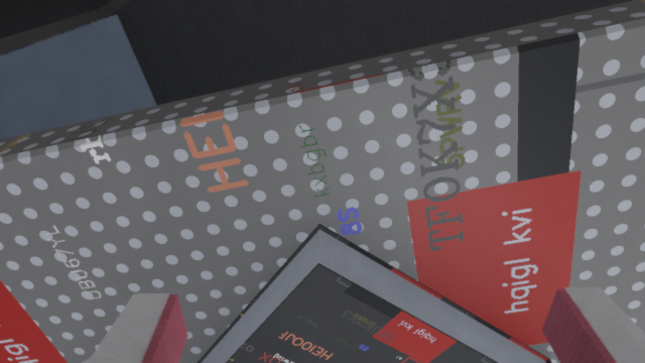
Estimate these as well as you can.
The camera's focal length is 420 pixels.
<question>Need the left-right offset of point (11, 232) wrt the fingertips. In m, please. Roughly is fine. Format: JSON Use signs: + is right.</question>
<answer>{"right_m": -0.15}</answer>
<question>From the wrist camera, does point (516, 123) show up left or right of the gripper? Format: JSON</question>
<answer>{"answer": "right"}</answer>
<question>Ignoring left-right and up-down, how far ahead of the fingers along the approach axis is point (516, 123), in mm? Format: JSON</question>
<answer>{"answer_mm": 81}</answer>
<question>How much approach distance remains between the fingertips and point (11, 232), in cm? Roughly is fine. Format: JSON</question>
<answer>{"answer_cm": 8}</answer>
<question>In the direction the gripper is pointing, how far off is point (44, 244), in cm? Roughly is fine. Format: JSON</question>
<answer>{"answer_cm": 8}</answer>
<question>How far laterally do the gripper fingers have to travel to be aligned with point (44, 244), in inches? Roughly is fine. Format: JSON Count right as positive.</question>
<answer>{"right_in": -5}</answer>
